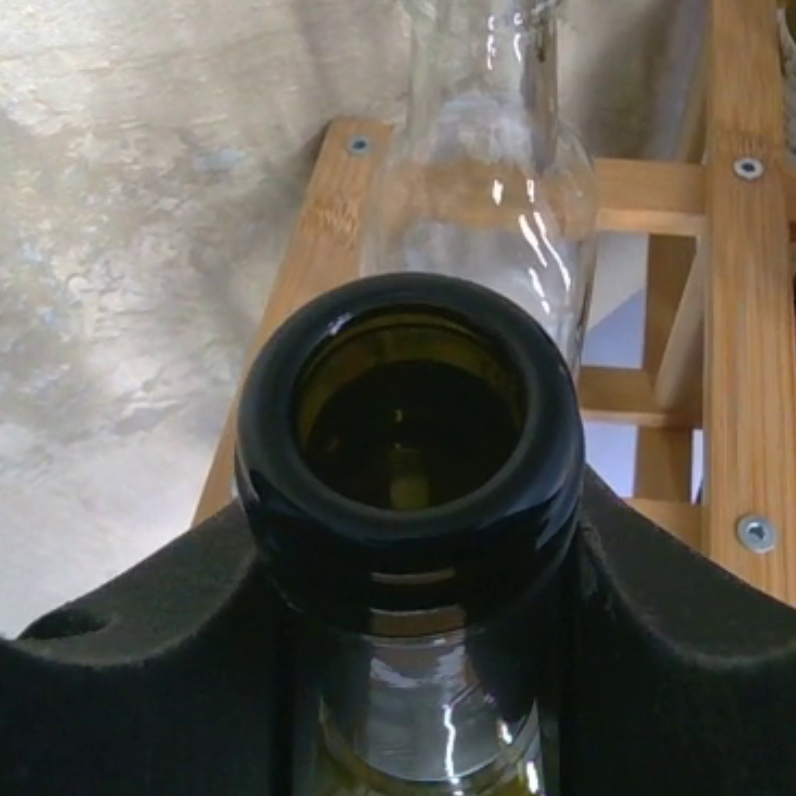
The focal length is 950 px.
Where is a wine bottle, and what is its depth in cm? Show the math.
Position in the image: (365, 558)
Opposite edges: (263, 559), (565, 559)
Apparent span = 565 - 263 = 302 px
Real span ≈ 2.8 cm
Depth = focal length * real span / apparent span = 950 * 2.8 / 302 = 8.8 cm
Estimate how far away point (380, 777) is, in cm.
11.2
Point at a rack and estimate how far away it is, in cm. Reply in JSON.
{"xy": [723, 204], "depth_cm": 24.2}
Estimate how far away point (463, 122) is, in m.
0.183
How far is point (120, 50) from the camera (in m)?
0.206
